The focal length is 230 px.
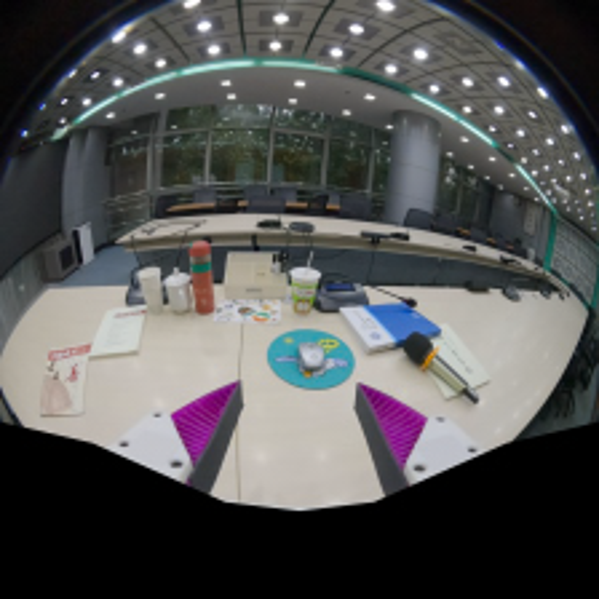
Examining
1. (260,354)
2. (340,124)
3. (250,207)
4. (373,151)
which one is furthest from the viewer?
(373,151)

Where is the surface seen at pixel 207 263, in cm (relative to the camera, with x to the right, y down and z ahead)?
(-27.1, -10.4, 64.3)

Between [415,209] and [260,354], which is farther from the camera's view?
[415,209]

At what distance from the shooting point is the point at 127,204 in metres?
3.849

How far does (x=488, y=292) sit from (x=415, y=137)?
3580 millimetres

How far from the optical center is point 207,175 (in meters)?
4.366

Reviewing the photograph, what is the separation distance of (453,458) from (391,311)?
2.454 feet

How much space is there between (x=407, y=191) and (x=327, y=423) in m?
4.313

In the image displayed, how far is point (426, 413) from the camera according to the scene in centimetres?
41.9

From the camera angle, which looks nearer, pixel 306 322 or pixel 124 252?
pixel 306 322

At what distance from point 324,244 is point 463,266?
2.681 metres

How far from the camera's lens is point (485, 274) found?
10.810ft

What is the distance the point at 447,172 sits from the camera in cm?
539.7

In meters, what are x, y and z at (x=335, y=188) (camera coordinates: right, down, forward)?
(0.876, -2.708, 5.266)

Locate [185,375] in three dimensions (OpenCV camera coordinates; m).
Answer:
(-0.263, 0.177, 0.473)

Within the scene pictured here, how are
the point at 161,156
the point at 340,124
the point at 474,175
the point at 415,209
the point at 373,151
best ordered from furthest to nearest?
the point at 474,175
the point at 373,151
the point at 340,124
the point at 161,156
the point at 415,209

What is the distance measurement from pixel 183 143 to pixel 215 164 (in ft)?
3.286

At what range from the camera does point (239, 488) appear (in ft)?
0.883

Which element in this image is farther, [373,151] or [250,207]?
[373,151]

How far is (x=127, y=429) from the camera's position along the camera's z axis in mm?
305

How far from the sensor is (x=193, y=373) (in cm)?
48.4

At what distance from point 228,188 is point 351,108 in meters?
3.245

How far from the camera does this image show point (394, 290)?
994 millimetres
